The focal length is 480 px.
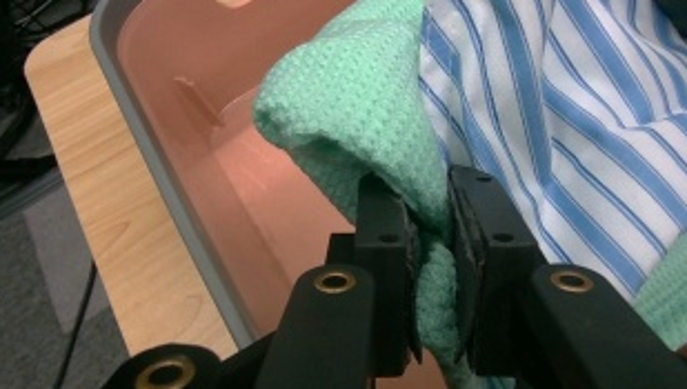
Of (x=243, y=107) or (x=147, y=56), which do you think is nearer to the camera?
(x=147, y=56)

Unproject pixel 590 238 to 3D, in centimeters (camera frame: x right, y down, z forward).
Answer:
(5.2, 0.9, 9.6)

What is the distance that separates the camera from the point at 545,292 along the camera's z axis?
66mm

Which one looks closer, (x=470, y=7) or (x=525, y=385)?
(x=525, y=385)

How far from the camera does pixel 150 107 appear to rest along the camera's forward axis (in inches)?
8.08

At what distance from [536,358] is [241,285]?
0.332ft

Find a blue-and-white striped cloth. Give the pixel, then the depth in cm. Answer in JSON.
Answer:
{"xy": [599, 138], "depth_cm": 10.4}

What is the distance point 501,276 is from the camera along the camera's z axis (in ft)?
0.246

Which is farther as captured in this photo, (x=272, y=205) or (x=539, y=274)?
(x=272, y=205)

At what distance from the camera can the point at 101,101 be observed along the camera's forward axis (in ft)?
1.063

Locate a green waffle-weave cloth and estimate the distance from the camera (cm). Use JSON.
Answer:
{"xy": [343, 125], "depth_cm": 9.0}

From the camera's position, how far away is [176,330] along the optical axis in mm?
233

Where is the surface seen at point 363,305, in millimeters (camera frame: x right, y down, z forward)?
(3, 15, 66)

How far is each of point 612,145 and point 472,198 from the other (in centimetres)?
3.9

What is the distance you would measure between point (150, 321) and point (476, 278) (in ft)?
0.668

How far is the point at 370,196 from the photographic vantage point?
9.4cm

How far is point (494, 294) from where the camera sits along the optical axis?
7.6 centimetres

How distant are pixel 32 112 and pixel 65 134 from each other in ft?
3.959

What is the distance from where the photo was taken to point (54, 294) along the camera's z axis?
108.2 cm
